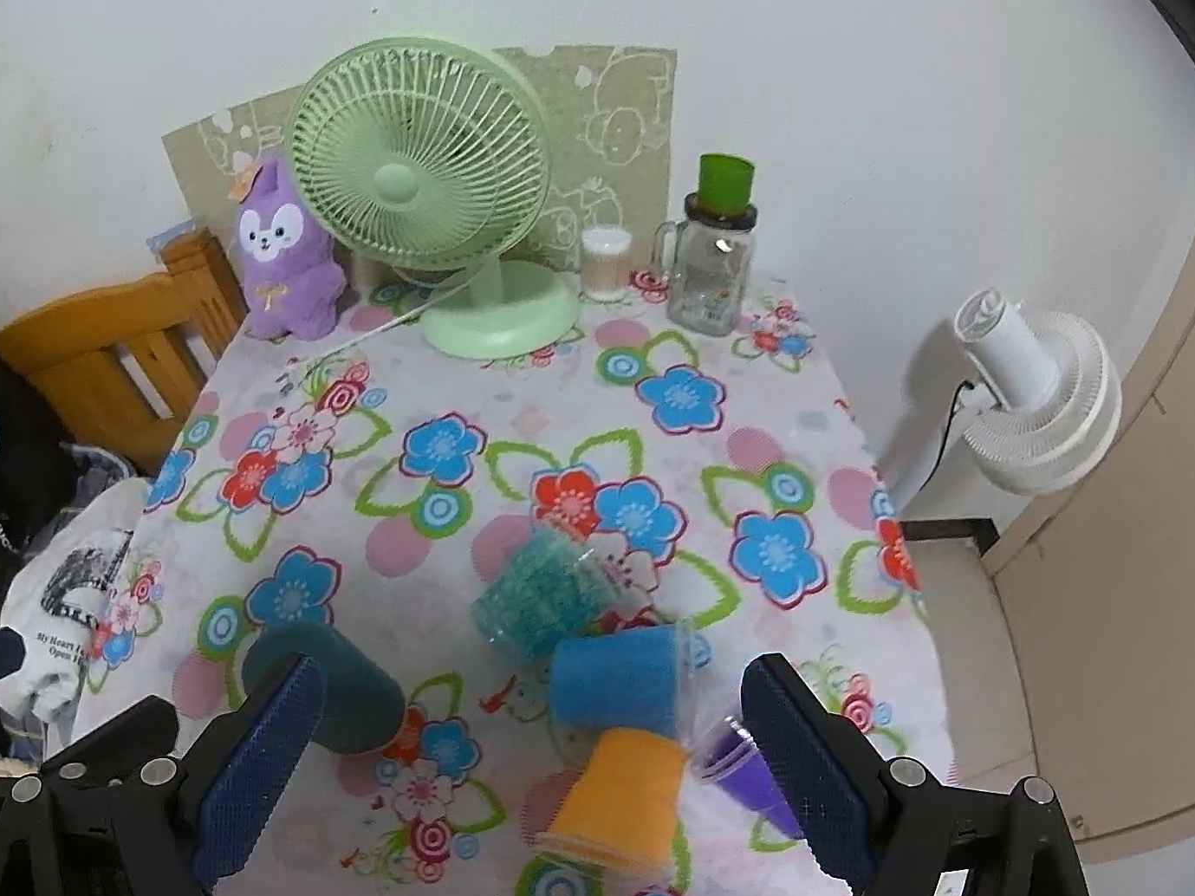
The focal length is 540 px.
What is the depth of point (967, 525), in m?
1.104
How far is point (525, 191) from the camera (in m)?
0.351
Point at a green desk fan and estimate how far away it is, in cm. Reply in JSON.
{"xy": [417, 141], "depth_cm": 29.9}
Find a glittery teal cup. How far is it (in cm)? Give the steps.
Pixel: (552, 591)
Opposite edges: (499, 648), (590, 551)
Apparent span = √((590 − 499)² + (648 − 551)²) = 133 px
Physical span ≈ 8.0 cm
Distance = focal length × physical span / apparent span = 540 × 8.0 / 133 = 32.5 cm
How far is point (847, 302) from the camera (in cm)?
62.2
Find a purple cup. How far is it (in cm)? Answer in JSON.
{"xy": [730, 763], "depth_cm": 24.1}
